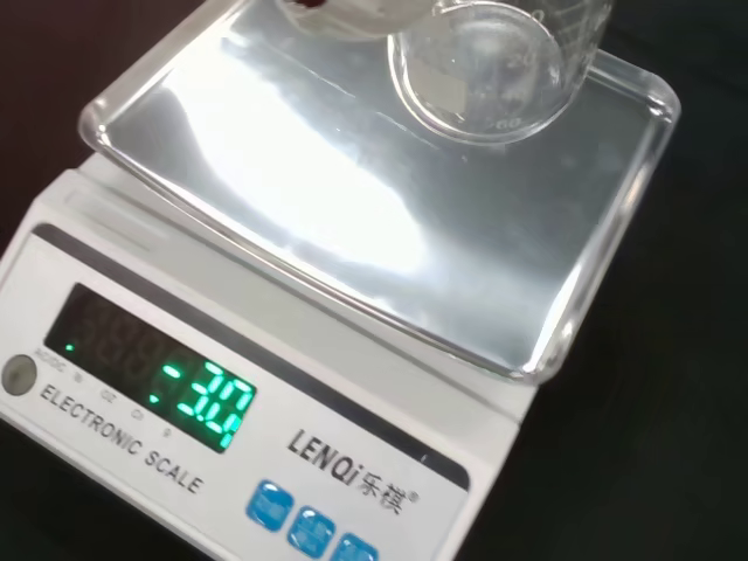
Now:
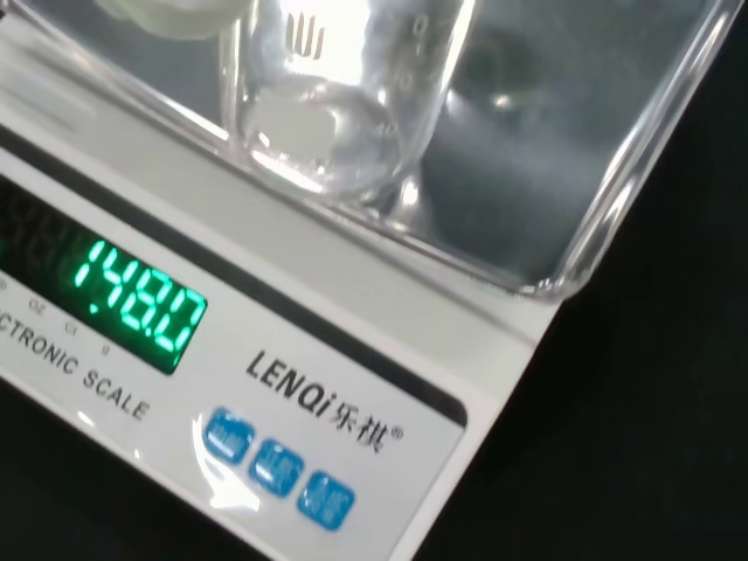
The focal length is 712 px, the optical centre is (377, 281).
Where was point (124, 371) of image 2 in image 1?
[182, 450]
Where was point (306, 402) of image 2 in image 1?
[338, 473]
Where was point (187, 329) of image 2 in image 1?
[234, 414]
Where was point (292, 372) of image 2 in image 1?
[326, 447]
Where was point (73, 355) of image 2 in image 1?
[137, 438]
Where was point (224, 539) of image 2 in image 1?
out of view
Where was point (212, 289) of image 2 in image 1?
[259, 378]
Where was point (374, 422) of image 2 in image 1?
[394, 488]
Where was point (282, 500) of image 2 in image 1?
[316, 559]
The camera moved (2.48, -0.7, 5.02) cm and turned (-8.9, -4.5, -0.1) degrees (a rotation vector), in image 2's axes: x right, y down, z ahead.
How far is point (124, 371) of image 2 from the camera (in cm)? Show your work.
Match in image 1: (182, 450)
Lens distortion: small
With the camera's turn undone = (182, 450) rotated by (8.9, 4.5, 0.1) degrees = (245, 334)
Parallax in x = 245 − 124 = 121 px
Pixels from centre = 245 − 377 = -132 px
Depth = (focal length × move right − pixels from centre × move ahead) ÷ parallax = (712 × 2.48 − (-132) × 5.02) ÷ 121 = (1765.76 − (-662.64)) ÷ 121 = 2428.4 ÷ 121 = 20.1 cm
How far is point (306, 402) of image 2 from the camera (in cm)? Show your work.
Match in image 1: (338, 473)
Lens distortion: small
With the camera's turn undone = (338, 473) rotated by (8.9, 4.5, 0.1) degrees = (394, 358)
Parallax in x = 394 − 306 = 88 px
Pixels from centre = 394 − 377 = 17 px
Depth = (focal length × move right − pixels from centre × move ahead) ÷ parallax = (712 × 2.48 − 17 × 5.02) ÷ 88 = (1765.76 − 85.34) ÷ 88 = 1680.42 ÷ 88 = 19.1 cm
